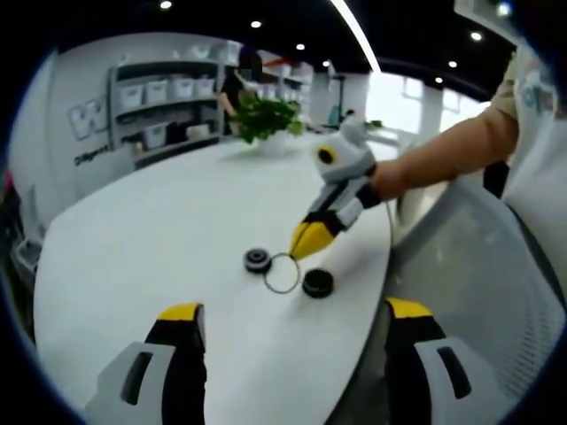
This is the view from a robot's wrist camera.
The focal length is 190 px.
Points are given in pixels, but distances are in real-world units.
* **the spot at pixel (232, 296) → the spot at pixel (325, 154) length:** 23 cm.
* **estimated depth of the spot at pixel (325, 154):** 23 cm.
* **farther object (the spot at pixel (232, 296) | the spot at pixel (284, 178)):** The spot at pixel (284, 178).
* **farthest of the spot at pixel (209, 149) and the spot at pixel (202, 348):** The spot at pixel (209, 149).
